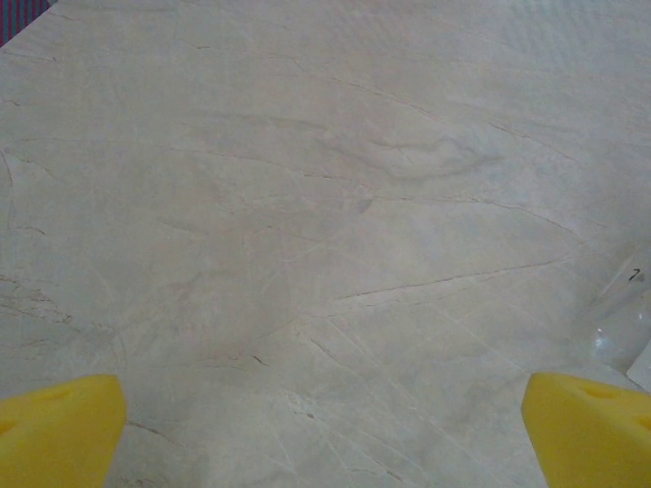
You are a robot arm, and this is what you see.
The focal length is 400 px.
Operator: Distance from camera to pixel (177,142): does it exceed 0.5m?
Robot: no
Operator: Find the distance between pixel (101,85) and the camera. Measure in meters.
Robot: 0.246
Operator: Could you check which is nearer to the camera, pixel (345,382) or pixel (606,299)?
Robot: pixel (345,382)
Operator: Depth order question: does pixel (54,215) come after pixel (310,306) going away from the camera?
Robot: yes
Operator: what depth is pixel (543,138) at
Measure in meters.
Robot: 0.228
